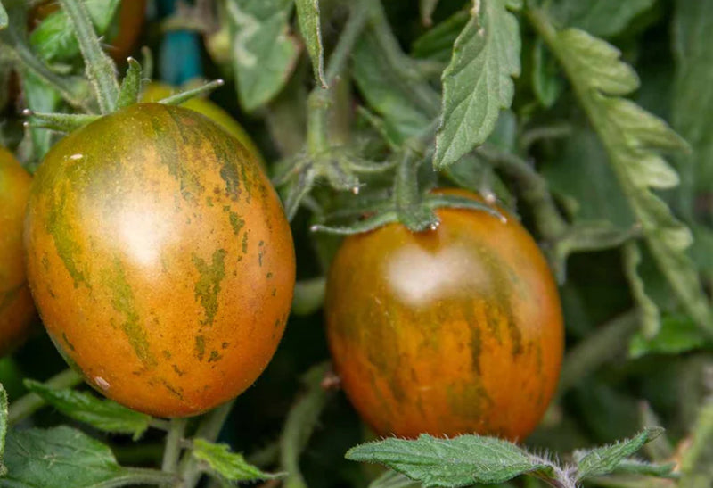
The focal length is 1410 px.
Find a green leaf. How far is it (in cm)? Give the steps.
Location: (93, 409)
Edges: (25, 384), (146, 428)
Apparent size = sqrt((146 - 25)^2 + (428 - 384)^2) = 129 px
Actual size: about 2.5 cm
Distance = focal length * actual size / apparent size = 1410 * 2.5 / 129 = 27.3 cm
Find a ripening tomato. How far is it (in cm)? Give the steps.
Location: (159, 259)
Edges: (113, 114), (207, 409)
Apparent size = sqrt((207 - 113)^2 + (409 - 114)^2) = 310 px
Actual size: about 5.3 cm
Distance = focal length * actual size / apparent size = 1410 * 5.3 / 310 = 24.1 cm
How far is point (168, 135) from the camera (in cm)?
24.8
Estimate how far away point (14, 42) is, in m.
0.283
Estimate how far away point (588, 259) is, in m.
0.374
